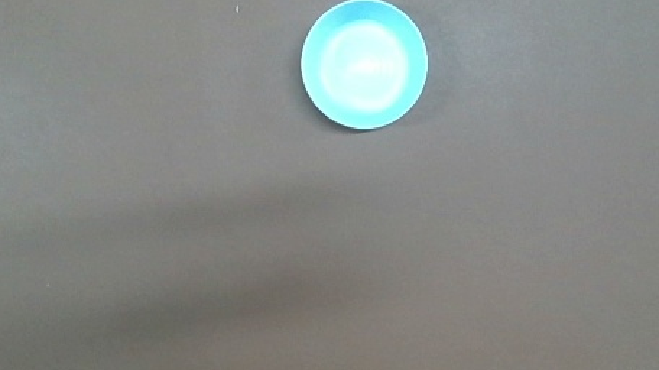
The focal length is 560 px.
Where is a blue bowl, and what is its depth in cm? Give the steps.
Position in the image: (363, 58)
Edges: (319, 19), (408, 109)
Span in pixels = sqrt((408 - 319)^2 + (109 - 19)^2) = 127 px
Actual span: about 12.1 cm
Depth = focal length * actual span / span in pixels = 560 * 12.1 / 127 = 53.4 cm
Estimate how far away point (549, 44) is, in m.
0.566
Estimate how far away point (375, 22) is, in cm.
54.5
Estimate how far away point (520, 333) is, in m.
0.621
